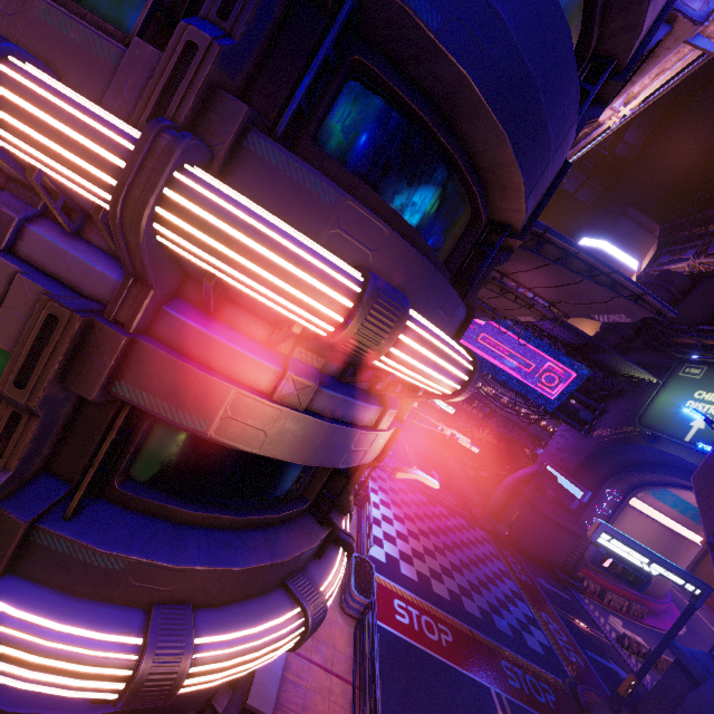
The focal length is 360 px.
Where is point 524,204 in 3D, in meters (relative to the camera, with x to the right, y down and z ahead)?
(2.49, -2.26, 5.30)

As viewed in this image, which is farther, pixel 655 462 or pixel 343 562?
pixel 655 462

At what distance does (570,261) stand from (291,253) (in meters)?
7.55

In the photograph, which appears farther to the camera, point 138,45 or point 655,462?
point 655,462

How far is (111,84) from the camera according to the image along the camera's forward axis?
325cm

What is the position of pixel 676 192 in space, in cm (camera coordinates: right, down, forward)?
(6077, -3129, 6788)

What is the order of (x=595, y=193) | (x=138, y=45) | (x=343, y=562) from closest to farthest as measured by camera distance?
(x=138, y=45) → (x=343, y=562) → (x=595, y=193)

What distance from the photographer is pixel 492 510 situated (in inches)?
1282

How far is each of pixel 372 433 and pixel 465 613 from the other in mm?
16693

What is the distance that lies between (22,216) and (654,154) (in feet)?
294

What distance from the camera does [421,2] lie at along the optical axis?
133 inches

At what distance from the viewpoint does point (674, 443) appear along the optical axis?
73.2ft

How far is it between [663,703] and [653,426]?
47.6ft

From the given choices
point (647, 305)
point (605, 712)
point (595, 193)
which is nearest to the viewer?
point (647, 305)

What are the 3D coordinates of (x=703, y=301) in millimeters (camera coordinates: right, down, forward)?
(27351, -4360, 28188)

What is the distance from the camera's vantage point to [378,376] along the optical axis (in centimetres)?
523

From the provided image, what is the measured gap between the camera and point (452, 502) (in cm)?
3058

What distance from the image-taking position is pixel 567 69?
4316mm

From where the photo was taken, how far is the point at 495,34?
366cm

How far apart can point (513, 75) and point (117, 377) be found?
534 centimetres

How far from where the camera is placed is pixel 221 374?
13.1 ft

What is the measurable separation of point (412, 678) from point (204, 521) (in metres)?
11.6

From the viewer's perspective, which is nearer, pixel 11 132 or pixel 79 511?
pixel 11 132
